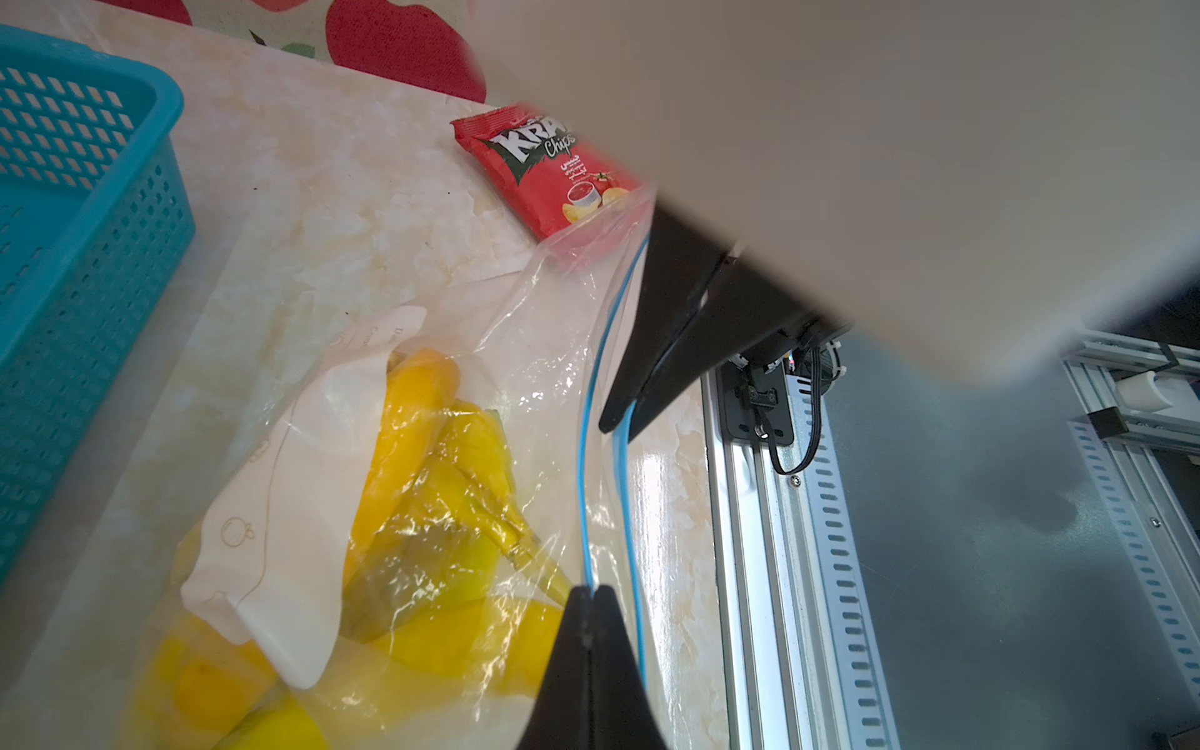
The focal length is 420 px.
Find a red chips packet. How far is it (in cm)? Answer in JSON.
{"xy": [556, 180], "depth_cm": 42.6}
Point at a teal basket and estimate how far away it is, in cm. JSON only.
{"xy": [97, 227], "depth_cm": 22.7}
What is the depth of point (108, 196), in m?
0.23
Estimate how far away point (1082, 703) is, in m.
0.36
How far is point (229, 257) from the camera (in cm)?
34.6
